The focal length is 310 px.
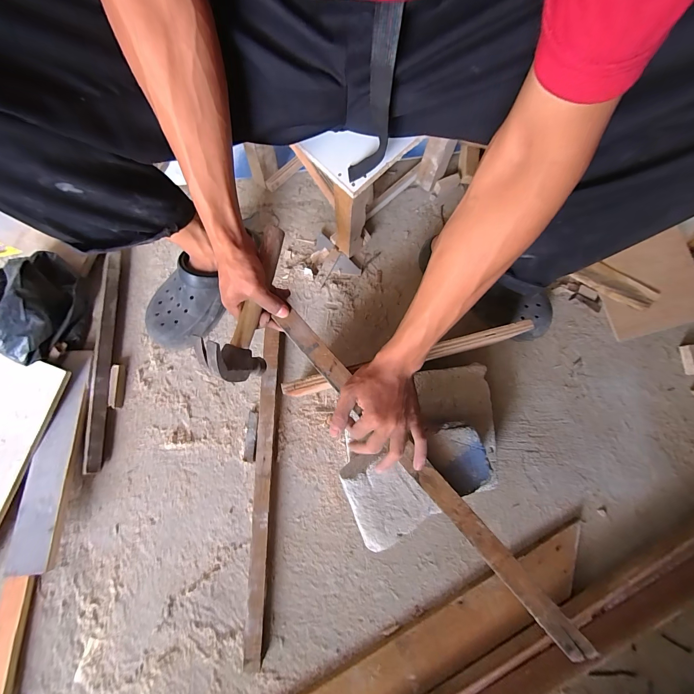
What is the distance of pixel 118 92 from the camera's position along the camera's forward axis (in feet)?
0.985

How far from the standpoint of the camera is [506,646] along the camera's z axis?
1.620 feet

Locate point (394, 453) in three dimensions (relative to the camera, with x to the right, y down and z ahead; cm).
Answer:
(5.9, 13.3, 39.0)

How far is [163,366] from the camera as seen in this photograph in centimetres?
60.1

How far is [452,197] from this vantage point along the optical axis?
0.682 m

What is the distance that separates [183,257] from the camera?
0.534 meters

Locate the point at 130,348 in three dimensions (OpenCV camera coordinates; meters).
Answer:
(-0.420, 0.002, 0.606)

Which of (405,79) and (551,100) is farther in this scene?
(405,79)

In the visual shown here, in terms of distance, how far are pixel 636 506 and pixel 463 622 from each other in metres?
0.369

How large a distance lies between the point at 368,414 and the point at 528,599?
30.5cm

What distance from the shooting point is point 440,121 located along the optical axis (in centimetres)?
36.5

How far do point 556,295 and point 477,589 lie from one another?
563mm

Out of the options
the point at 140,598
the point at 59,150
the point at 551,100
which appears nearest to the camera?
the point at 551,100

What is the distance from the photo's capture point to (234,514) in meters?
0.550

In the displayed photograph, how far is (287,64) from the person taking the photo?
0.327 meters

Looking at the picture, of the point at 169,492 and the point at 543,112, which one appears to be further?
the point at 169,492

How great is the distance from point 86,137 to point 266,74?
189 millimetres

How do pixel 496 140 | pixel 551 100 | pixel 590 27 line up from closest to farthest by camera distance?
pixel 590 27 < pixel 551 100 < pixel 496 140

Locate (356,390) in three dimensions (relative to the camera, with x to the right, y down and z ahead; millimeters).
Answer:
(12, 54, 387)

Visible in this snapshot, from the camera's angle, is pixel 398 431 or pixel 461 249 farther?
pixel 398 431

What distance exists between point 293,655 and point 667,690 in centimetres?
58.9

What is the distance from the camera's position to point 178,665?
0.499m

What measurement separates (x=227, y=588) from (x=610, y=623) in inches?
24.77
